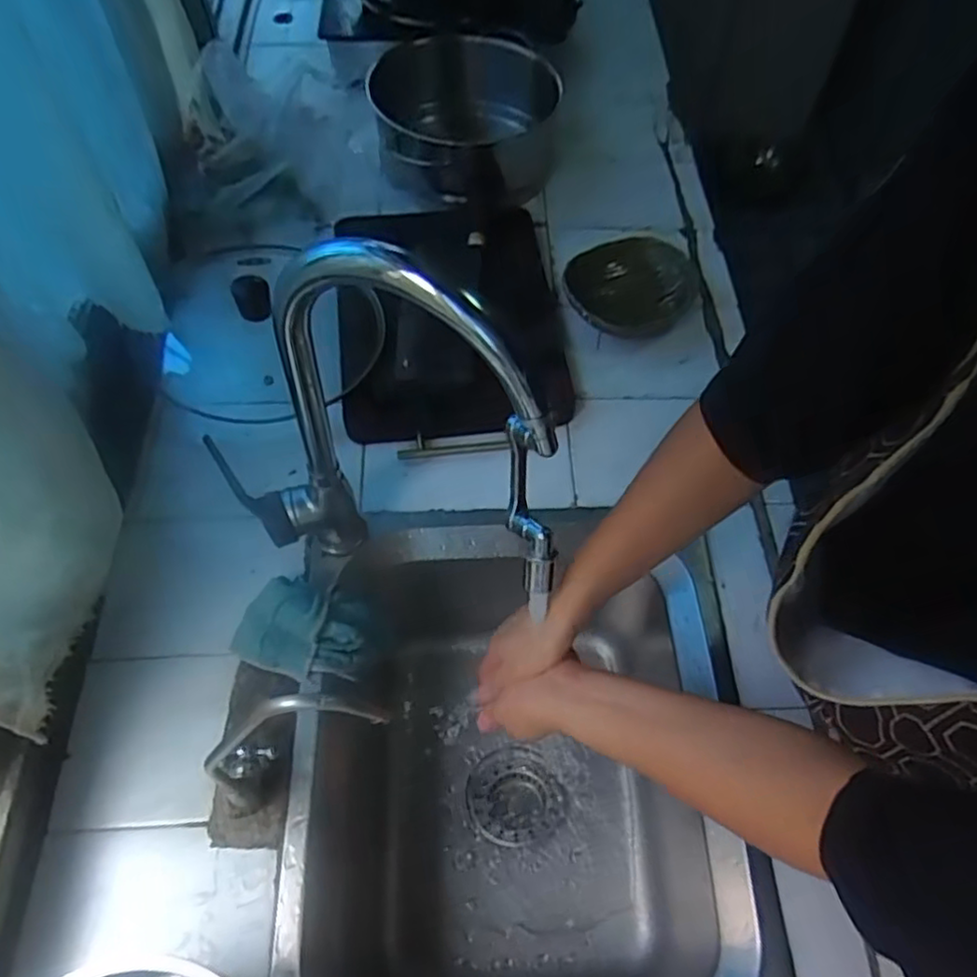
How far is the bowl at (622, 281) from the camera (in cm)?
83.5
